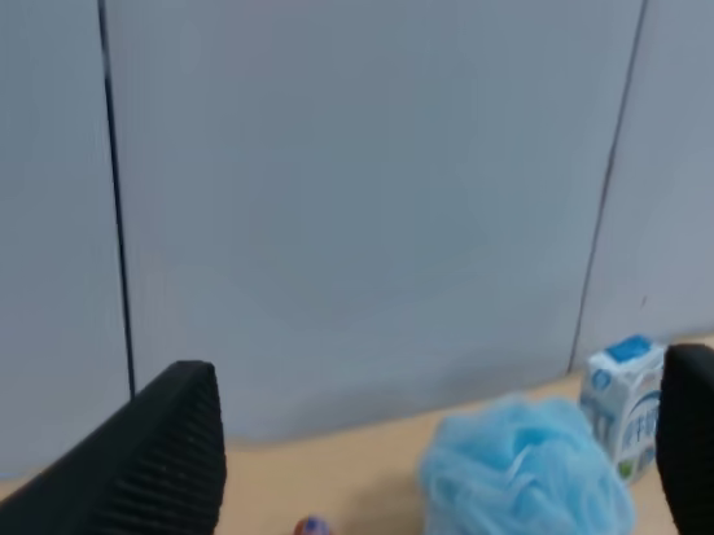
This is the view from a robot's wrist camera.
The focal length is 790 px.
**How far must the jaws travel forward to reach the level of the sponge at x=525, y=478? No need to be exact.**
0.26 meters

**I'm the arm. In my wrist camera, how far is the sponge at x=525, y=478 above or below where I'm pointing? No need to be exact.**
0.24 meters down

**Relative to the gripper, how far over to the left or right is the sponge at x=525, y=478? No need to be exact.**
0.06 meters right

